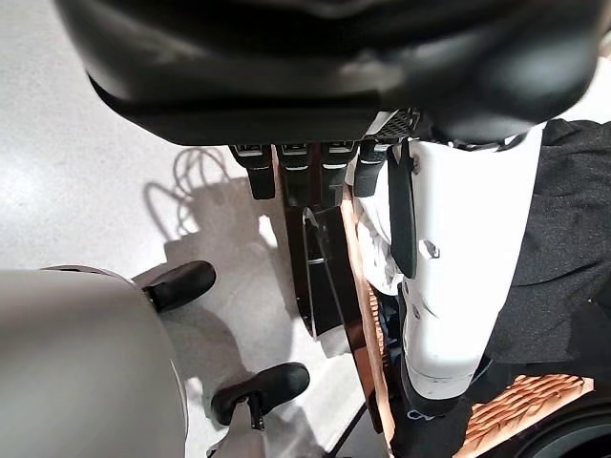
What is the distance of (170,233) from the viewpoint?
1.776 ft

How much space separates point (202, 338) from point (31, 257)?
30.1 centimetres

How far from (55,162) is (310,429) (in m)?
0.673

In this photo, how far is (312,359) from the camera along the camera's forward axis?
602mm

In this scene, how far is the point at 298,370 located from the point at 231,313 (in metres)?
0.174

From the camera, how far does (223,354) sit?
0.555m

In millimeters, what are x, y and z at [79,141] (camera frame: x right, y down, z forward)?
(-390, -139, 511)

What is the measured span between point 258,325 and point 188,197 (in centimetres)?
27.0

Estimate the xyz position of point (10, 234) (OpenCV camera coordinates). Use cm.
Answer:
(-47.9, 1.5, 48.3)

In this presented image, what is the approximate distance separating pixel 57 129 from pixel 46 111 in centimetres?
3.4

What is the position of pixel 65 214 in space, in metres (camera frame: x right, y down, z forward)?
(-0.405, -0.017, 0.501)

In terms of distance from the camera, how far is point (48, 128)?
1.641ft

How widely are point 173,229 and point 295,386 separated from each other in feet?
1.226

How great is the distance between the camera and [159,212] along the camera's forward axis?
0.538 meters

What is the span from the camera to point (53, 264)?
0.495 meters

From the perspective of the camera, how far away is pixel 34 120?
0.496 metres

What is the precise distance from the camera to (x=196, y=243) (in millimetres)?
551

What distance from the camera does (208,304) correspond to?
0.551 metres
